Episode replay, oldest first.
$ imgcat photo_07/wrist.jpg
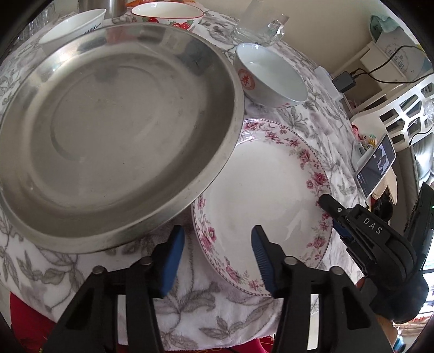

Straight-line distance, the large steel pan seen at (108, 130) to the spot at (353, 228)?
9.7 inches
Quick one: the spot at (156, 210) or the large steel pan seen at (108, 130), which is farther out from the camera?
the large steel pan seen at (108, 130)
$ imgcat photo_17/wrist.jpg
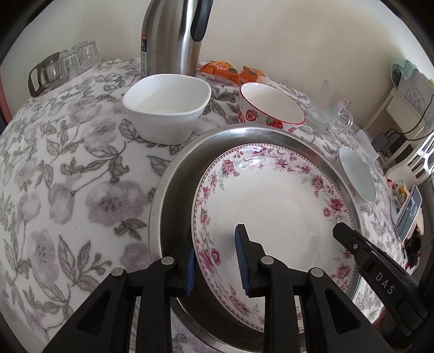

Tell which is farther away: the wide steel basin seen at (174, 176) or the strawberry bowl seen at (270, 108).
the strawberry bowl
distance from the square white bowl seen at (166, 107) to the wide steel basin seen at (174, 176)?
7.2 inches
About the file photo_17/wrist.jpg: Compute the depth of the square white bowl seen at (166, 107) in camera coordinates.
9.8 inches
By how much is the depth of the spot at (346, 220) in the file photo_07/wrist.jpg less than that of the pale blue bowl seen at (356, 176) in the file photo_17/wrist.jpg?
4.3 inches
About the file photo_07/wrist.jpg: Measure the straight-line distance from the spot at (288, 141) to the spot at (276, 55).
5.8 inches
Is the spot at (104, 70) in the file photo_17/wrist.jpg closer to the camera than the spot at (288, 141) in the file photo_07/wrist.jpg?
no
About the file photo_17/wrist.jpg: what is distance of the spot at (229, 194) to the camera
6.0 inches
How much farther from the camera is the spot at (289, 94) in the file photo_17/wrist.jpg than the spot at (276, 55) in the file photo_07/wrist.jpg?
8.4 inches
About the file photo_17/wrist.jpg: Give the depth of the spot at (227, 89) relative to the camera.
11.9 inches
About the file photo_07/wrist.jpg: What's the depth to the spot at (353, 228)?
4.9 inches
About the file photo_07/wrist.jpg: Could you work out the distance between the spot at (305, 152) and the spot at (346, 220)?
3.9 inches
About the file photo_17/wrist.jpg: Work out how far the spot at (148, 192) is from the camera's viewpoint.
6.9 inches
